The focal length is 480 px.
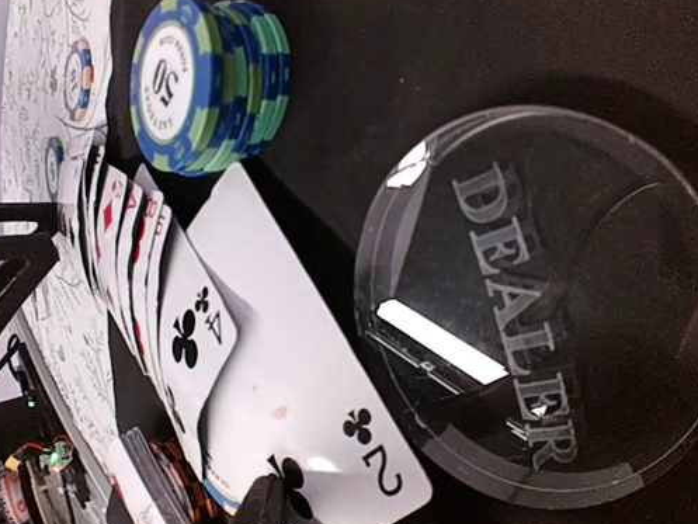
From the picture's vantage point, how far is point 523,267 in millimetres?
65

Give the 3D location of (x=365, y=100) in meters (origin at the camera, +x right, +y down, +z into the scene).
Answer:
(0.003, -0.029, 0.082)

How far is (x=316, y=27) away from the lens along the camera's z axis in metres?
0.09

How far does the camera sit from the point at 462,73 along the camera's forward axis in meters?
0.07

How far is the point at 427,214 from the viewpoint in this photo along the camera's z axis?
0.07m

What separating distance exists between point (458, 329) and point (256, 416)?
49 millimetres

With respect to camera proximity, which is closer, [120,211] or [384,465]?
[384,465]

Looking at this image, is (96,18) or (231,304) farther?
(96,18)

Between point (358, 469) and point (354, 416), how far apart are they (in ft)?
0.03

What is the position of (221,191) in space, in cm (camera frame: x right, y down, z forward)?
(-2.9, -1.6, 10.6)

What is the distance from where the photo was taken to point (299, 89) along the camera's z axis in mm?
92

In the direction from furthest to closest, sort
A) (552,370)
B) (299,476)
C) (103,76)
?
(103,76) → (299,476) → (552,370)

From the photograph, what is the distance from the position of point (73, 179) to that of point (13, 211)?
0.164ft

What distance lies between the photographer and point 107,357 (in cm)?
21.8

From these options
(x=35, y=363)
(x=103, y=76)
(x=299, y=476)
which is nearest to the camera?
(x=299, y=476)

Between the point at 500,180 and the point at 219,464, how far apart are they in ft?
0.31

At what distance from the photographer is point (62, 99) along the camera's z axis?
0.22 meters

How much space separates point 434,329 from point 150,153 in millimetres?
74

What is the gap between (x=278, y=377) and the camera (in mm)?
93

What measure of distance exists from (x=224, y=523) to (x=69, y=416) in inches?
9.80

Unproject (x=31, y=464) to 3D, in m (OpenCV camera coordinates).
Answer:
(-0.538, 0.353, 0.646)

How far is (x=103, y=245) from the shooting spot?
0.14 meters
